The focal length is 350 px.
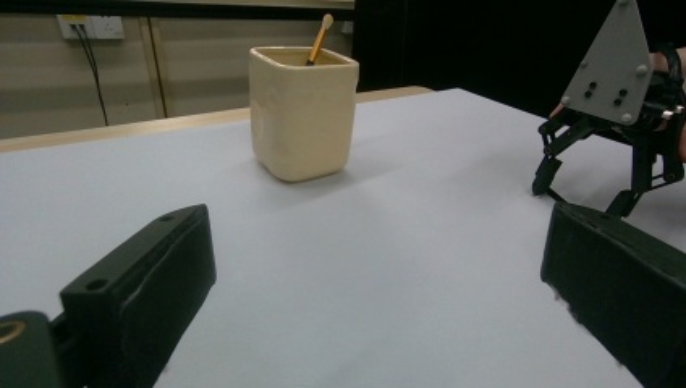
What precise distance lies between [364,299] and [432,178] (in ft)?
0.615

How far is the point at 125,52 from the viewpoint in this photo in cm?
122.2

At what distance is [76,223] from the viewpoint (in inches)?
10.01

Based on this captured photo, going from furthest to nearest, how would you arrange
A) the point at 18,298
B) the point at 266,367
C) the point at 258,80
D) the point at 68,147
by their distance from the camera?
the point at 68,147, the point at 258,80, the point at 18,298, the point at 266,367

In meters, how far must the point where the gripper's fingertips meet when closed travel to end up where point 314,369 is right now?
0.110

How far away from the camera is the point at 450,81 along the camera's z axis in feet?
4.503

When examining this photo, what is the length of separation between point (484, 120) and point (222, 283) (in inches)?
18.90

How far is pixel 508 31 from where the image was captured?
1131 mm

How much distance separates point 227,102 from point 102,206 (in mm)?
1389

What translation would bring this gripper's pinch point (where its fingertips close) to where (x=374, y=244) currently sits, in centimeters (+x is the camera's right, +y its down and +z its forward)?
(1.4, 3.3, 15.6)

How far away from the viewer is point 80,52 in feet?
3.704

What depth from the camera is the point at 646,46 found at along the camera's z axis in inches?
9.68

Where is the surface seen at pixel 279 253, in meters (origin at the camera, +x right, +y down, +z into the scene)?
(-0.045, 0.043, 0.249)

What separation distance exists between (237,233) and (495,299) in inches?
7.42

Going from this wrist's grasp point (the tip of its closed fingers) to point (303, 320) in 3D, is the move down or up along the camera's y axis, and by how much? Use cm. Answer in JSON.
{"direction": "down", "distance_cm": 6.8}

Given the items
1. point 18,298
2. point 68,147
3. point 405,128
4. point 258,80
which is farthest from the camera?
point 405,128

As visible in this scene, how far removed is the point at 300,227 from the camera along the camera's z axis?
27.7 cm

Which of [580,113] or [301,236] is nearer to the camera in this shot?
[301,236]

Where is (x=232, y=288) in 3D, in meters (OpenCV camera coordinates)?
(-0.069, 0.060, 0.218)

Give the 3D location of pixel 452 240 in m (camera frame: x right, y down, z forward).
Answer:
(0.089, 0.038, 0.282)

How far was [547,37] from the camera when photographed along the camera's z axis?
41.08 inches

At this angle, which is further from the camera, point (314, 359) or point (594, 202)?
point (594, 202)

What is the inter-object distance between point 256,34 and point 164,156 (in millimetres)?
1329

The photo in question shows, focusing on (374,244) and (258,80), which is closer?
(374,244)

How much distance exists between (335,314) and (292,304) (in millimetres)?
27

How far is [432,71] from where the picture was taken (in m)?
1.423

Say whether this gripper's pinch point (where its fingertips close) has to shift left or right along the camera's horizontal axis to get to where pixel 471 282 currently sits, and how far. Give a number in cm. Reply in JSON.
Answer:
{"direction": "right", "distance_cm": 7.9}
